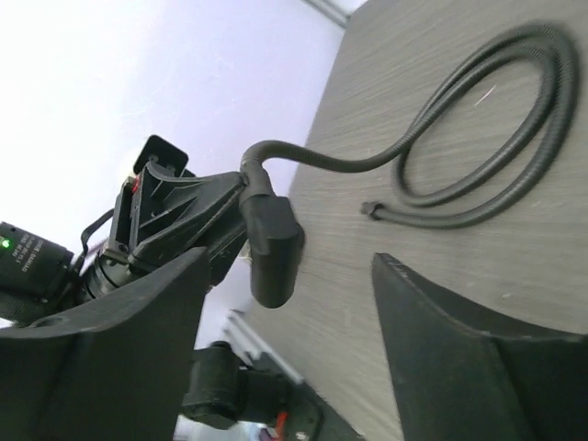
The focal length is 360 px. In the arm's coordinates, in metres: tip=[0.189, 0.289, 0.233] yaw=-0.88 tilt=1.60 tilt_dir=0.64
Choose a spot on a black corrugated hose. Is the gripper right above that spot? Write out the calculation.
Black corrugated hose: pixel (546, 45)
Going straight down, the gripper lands at: (561, 369)
Gap right in the image ≈ 0.121 m, ignoring height (the point only appears left of the landing spot because of the viewpoint)
Gap up in the image ≈ 0.240 m
Image right, in the arm's axes = (cos(yaw), sin(yaw)) = (cos(-0.88), sin(-0.88)) = (0.637, -0.771)
Image up, in the arm's axes = (-sin(yaw), cos(yaw)) = (0.771, 0.637)
Move = gap right · image right + gap up · image up = 0.121 · (0.637, -0.771) + 0.240 · (0.771, 0.637) = (0.262, 0.060) m
Goal = tip + move = (0.189, 0.289) + (0.262, 0.060) = (0.451, 0.349) m
Length of the move = √(0.262² + 0.060²) = 0.269 m
Lined up (within 0.02 m)? 0.269 ≥ 0.02, so no
